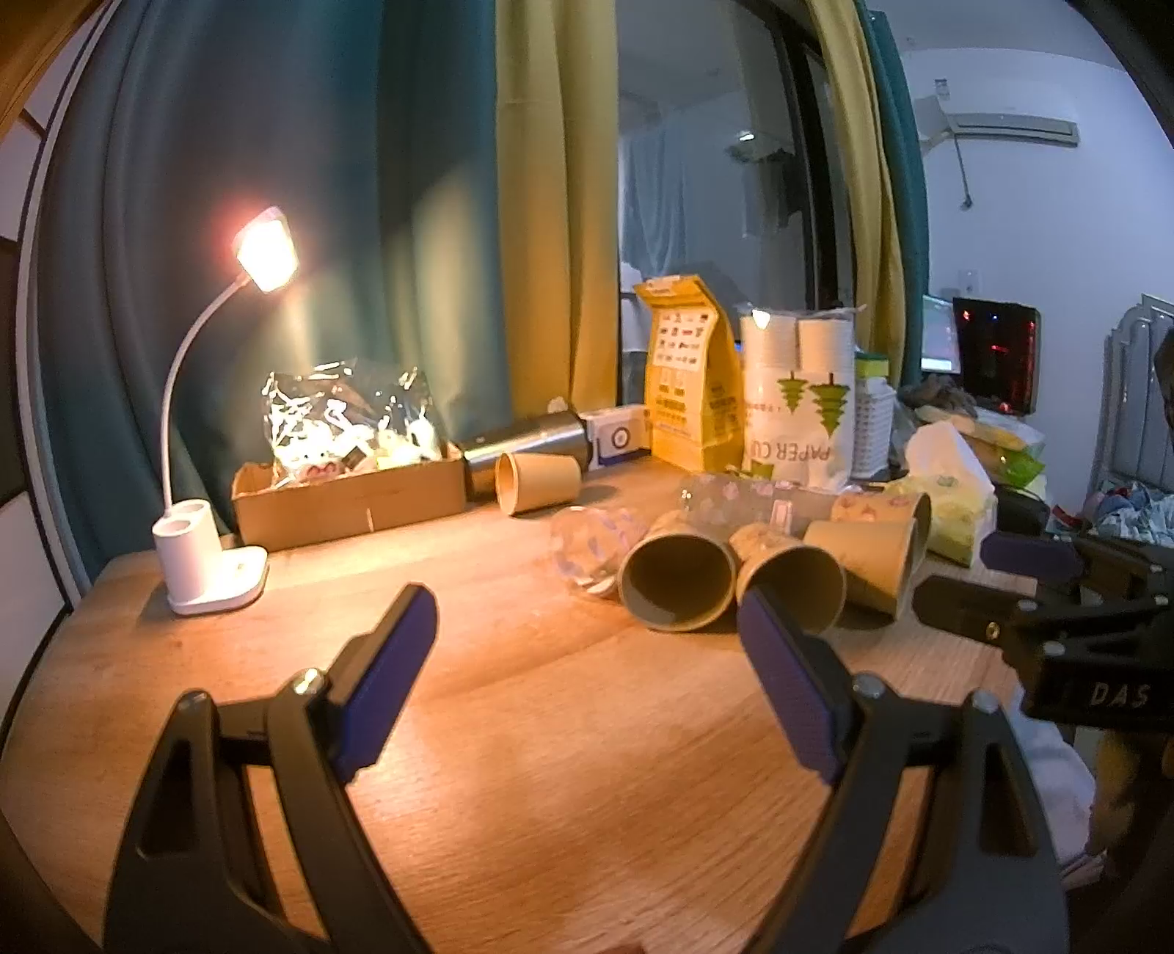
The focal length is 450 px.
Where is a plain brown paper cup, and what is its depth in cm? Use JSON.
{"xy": [532, 481], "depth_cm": 47.2}
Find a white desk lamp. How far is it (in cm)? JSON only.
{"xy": [205, 577], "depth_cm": 28.2}
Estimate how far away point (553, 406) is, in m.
0.621
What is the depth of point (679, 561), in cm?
31.2
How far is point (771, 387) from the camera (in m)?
0.503
